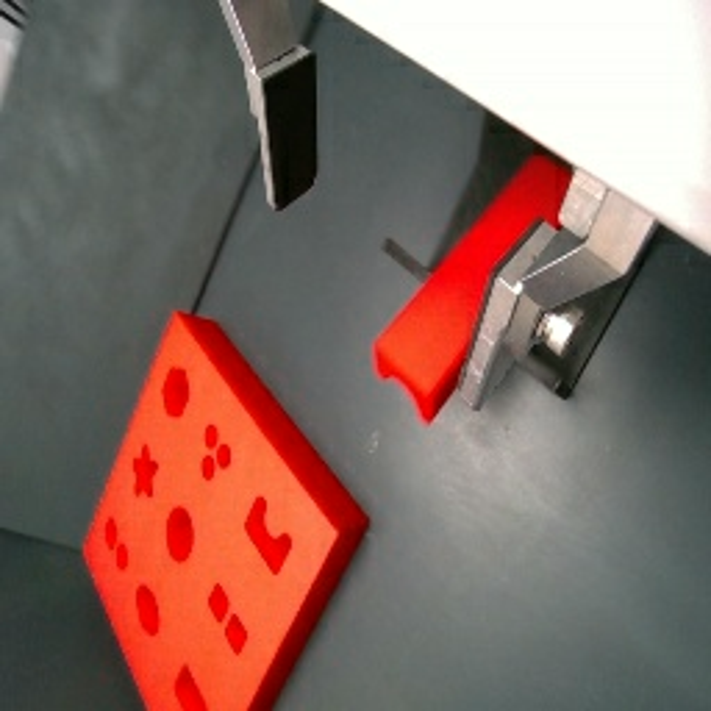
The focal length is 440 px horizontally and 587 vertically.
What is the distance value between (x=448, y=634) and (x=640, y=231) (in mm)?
278

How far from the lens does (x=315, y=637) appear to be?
0.364m

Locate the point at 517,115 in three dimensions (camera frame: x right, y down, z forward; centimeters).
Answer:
(2.8, -3.0, 7.1)

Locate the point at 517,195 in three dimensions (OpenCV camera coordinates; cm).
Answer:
(10.3, -7.4, 26.2)

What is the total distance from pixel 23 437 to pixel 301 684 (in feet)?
1.164

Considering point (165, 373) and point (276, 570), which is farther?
point (165, 373)

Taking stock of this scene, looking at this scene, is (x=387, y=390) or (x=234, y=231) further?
(x=234, y=231)

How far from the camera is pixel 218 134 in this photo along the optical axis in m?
0.419

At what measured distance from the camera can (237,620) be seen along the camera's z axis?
1.165 feet

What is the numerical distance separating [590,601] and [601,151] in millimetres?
269

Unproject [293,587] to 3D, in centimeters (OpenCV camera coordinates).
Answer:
(-4.0, 12.6, 31.9)

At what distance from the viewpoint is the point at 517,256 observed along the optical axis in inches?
4.39

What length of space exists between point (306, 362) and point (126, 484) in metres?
0.209

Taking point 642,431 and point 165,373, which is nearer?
point 642,431

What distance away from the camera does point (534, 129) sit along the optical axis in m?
0.070

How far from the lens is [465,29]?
71 mm

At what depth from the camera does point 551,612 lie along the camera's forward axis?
277 millimetres

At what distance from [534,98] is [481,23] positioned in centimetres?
1.2

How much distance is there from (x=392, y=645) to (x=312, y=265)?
0.246 meters

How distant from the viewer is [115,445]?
0.488 metres

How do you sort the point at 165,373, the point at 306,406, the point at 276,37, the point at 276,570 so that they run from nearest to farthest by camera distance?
the point at 276,37
the point at 276,570
the point at 306,406
the point at 165,373

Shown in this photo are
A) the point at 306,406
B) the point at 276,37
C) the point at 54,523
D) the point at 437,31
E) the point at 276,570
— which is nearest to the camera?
the point at 437,31

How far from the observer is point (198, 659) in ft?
1.185
